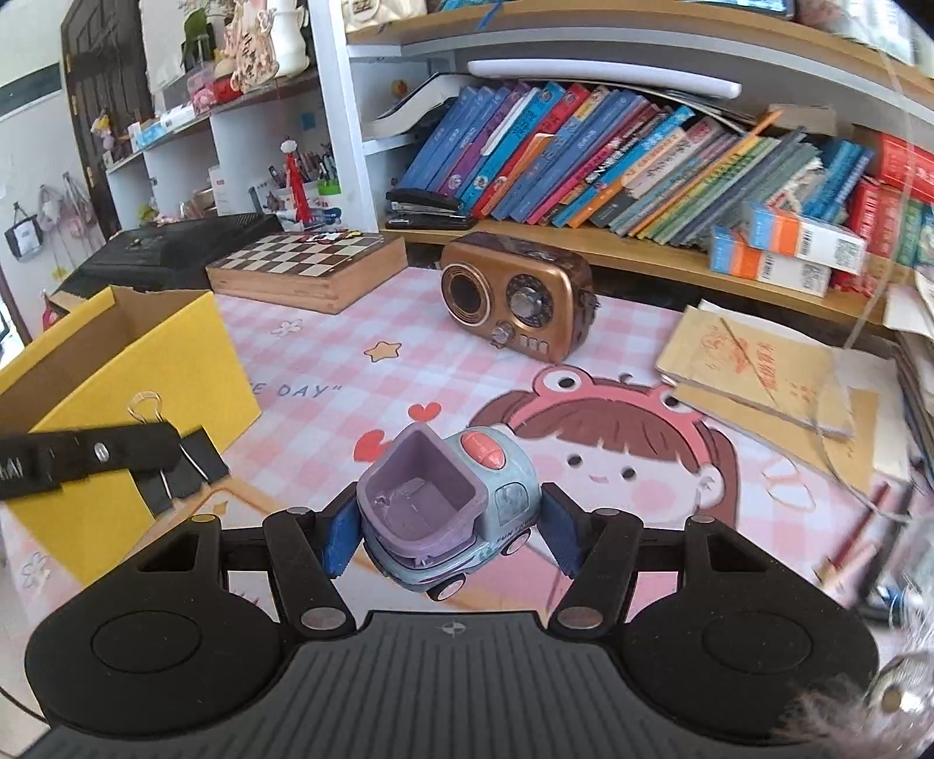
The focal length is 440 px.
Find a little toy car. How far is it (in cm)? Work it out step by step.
Pixel: (449, 514)
Edges: (365, 548), (522, 449)
Size in pixels = √((522 − 365)² + (548 − 449)²) = 186 px
True size ≈ 5.1 cm
Distance from the camera = focal length × true size / size in pixels = 440 × 5.1 / 186 = 12.1 cm
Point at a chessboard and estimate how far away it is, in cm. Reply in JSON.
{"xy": [303, 263], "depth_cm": 49.5}
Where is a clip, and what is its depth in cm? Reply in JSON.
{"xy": [191, 463], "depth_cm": 16.4}
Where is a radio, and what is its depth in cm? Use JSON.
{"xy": [514, 298], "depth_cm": 32.9}
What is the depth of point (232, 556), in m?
0.08
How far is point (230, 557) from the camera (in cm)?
7.9
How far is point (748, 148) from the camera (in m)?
0.34
